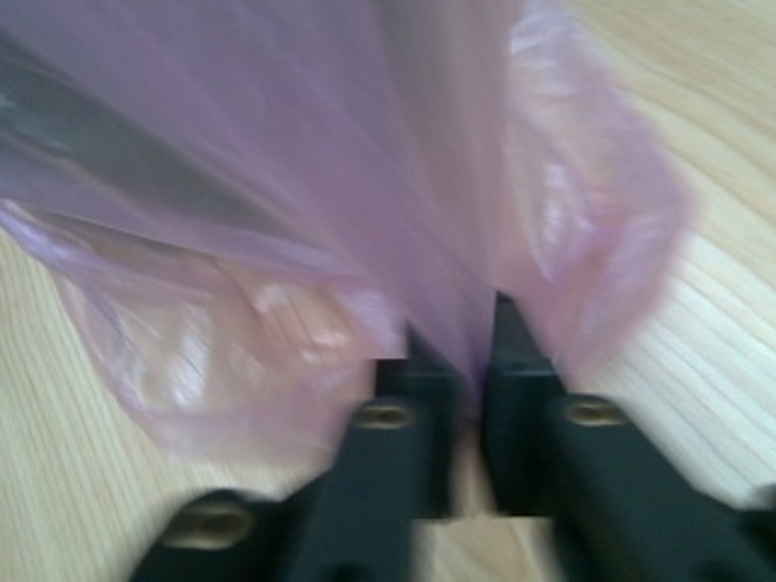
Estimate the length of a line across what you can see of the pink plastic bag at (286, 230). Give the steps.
Real size: about 22.1 cm
Edge pixels: (8, 230), (680, 230)
Size in the image = 680 - 8 = 672 px
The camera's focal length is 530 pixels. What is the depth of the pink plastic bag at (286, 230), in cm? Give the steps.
Depth = focal length * real size / size in the image = 530 * 22.1 / 672 = 17.4 cm
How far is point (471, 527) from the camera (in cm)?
11.7
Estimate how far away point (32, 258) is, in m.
0.181
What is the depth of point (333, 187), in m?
0.163
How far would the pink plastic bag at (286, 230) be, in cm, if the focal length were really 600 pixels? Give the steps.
Depth = focal length * real size / size in the image = 600 * 22.1 / 672 = 19.7 cm
